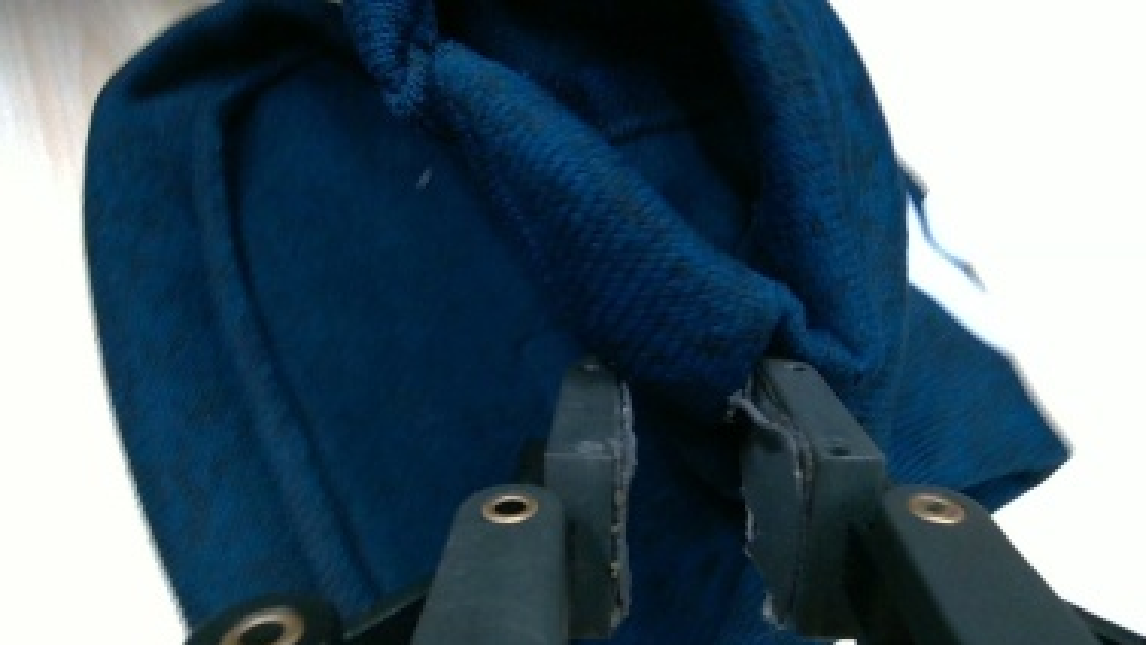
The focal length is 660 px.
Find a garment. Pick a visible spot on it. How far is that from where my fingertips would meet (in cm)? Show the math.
Where the fingertips would meet: pixel (680, 403), depth ≈ 11.2 cm
Garment: pixel (430, 196), depth ≈ 18.2 cm
Forward = object depth − fingertip depth = 18.2 − 11.2 = 7.0 cm
Right of the fingertips ≈ -6.3 cm
Down from the fingertips ≈ -5.3 cm
Straight-line distance = √(forward² + right² + down²) = √(7.0² + (-6.3)² + (-5.3)²) = 10.8 cm
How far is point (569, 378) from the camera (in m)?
0.10
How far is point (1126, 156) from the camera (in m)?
0.23
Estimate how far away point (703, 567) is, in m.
0.12
